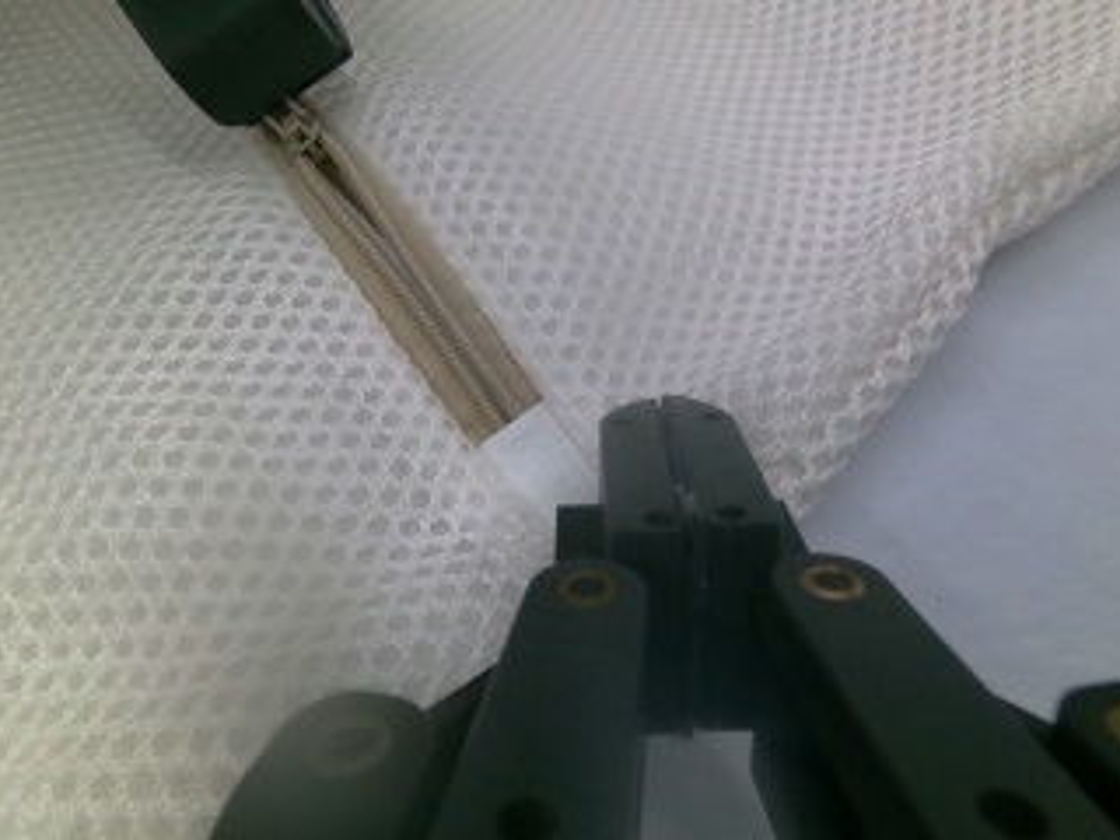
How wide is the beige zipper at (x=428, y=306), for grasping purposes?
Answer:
1.2 cm.
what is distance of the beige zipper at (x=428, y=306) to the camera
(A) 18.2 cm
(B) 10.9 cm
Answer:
(B) 10.9 cm
